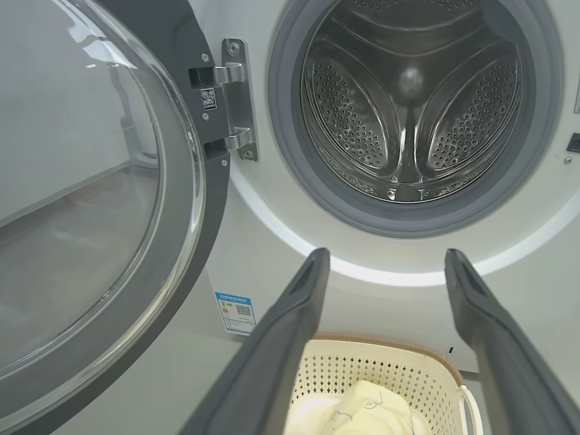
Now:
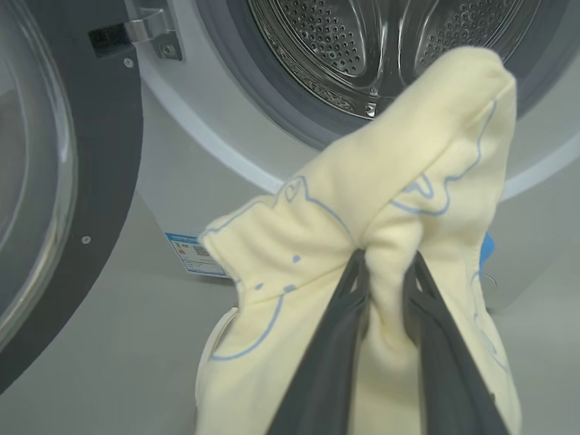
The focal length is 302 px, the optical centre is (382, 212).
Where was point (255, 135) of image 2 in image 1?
[302, 214]
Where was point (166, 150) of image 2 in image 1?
[232, 224]
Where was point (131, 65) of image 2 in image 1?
[225, 164]
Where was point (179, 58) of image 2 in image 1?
[255, 159]
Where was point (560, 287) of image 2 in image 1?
[579, 362]
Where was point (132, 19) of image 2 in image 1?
[230, 135]
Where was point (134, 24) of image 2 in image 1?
[231, 138]
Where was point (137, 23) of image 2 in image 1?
[233, 138]
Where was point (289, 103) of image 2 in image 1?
[330, 190]
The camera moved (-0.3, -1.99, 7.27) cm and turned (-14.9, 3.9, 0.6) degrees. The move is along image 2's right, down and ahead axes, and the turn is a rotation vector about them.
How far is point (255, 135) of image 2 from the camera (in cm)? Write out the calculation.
Match in image 1: (302, 214)
Lens distortion: small
Without the rotation = (302, 214) rotated by (14.9, -3.9, -0.6) degrees = (276, 134)
Disparity in x = 276 - 255 = 21 px
Pixels from centre = 276 - 382 = -106 px
Depth = (focal length · move right - pixels from centre · move ahead) / disparity = (302 · (-0.3) - (-106) · 7.27) / 21 = (-90.6 - (-770.62)) / 21 = 680.02 / 21 = 32.4 cm
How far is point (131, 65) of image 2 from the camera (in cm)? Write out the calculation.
Match in image 1: (225, 164)
Lens distortion: too large to triangulate
Estimated depth ≈ 22.2 cm
